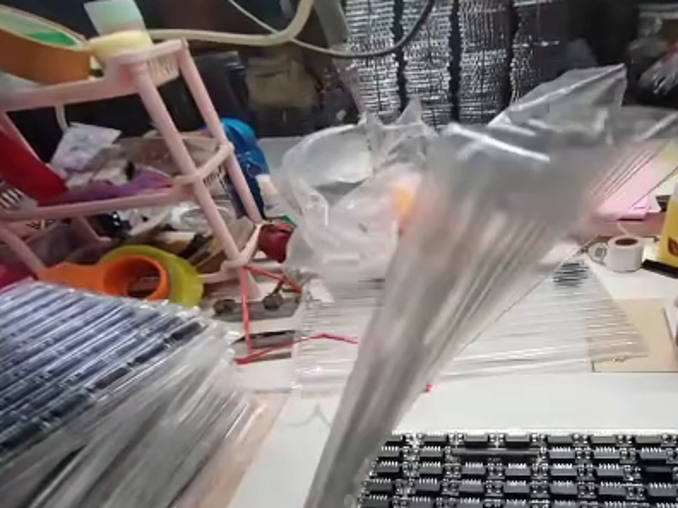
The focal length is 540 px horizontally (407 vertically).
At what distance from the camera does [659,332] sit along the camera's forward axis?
19.07 inches

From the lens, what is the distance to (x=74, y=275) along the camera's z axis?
2.359 feet

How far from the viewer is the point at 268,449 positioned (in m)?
0.408

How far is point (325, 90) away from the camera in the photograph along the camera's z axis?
3.819 metres

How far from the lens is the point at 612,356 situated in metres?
0.466

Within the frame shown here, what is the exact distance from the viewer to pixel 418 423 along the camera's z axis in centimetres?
40.6

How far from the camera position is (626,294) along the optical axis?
0.568 metres
